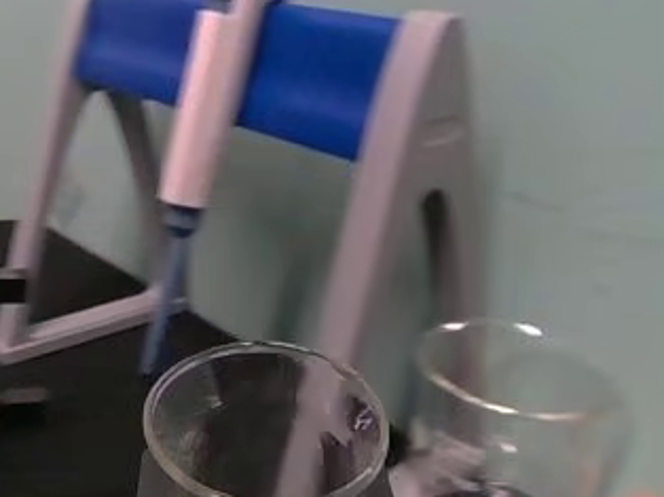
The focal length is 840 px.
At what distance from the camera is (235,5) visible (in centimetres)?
41.3

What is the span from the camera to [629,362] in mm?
440

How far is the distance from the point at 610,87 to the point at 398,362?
0.721 feet

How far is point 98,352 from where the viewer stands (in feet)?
1.979

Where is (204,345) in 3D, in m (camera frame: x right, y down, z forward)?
(-0.099, 0.074, 0.634)

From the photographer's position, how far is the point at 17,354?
574mm

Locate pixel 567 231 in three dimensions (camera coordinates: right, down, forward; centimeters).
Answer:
(12.0, -0.9, 44.7)

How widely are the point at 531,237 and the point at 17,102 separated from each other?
1.961 ft

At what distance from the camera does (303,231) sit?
58.4 cm

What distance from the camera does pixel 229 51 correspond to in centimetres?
41.6

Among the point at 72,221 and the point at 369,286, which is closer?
the point at 369,286

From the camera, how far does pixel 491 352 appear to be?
17.59 inches

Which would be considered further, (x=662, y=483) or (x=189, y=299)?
(x=189, y=299)

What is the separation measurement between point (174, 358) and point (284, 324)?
8.5cm

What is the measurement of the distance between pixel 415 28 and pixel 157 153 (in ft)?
1.145

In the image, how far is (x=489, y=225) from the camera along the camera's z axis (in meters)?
0.479

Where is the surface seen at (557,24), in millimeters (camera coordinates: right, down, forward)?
(111, -112, 426)

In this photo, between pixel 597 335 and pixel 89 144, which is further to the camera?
pixel 89 144

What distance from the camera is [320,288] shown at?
58.4cm

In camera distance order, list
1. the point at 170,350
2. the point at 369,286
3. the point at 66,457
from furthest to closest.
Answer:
the point at 170,350
the point at 66,457
the point at 369,286

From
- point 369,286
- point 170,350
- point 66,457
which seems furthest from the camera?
point 170,350

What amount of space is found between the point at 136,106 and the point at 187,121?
0.188 meters

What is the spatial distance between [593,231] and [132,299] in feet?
1.228
